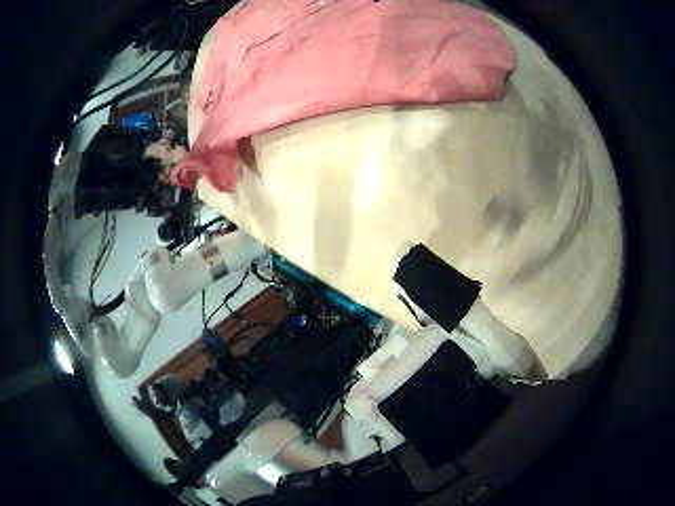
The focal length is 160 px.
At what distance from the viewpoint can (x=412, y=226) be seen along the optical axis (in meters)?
0.148

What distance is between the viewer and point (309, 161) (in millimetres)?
181

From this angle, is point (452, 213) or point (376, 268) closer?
point (452, 213)

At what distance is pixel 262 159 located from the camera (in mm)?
225

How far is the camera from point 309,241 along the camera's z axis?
0.810ft

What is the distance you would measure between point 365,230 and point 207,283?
1.221 feet

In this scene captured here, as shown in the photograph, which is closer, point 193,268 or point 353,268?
point 353,268

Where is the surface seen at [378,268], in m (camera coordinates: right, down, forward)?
(0.058, 0.026, 0.194)

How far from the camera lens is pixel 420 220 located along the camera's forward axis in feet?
0.461

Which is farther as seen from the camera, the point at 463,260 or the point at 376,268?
the point at 376,268

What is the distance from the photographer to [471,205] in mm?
107

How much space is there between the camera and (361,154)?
0.144 metres

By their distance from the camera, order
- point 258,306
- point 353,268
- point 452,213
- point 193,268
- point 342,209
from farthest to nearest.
point 258,306, point 193,268, point 353,268, point 342,209, point 452,213

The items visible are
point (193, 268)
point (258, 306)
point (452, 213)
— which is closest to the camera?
point (452, 213)

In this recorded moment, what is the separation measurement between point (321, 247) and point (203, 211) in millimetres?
1335

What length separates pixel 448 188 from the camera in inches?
4.46

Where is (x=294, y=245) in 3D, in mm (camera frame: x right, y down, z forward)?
(-66, -5, 274)

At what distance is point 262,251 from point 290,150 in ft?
1.000

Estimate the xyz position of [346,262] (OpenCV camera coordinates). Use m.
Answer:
(0.021, 0.020, 0.221)

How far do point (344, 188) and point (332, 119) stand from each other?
7.9 centimetres

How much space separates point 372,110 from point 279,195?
0.584 feet

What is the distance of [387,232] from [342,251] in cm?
7.0

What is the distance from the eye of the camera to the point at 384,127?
119mm
